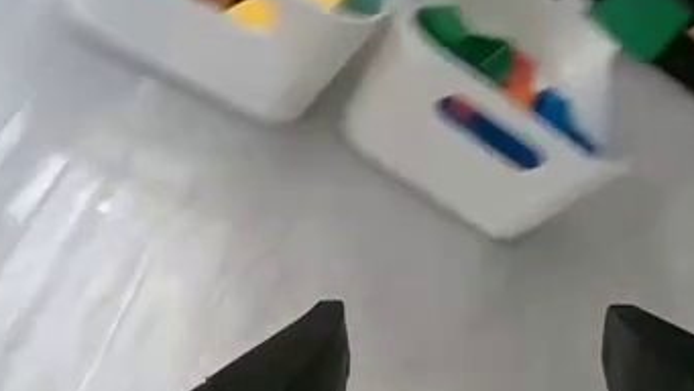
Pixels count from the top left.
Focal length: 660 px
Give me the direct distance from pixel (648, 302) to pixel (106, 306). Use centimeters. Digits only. 31
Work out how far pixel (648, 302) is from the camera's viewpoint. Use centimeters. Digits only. 39
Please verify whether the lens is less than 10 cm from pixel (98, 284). no
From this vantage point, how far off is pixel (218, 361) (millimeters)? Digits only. 254
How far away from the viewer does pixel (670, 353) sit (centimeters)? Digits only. 8
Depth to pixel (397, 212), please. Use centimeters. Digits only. 34
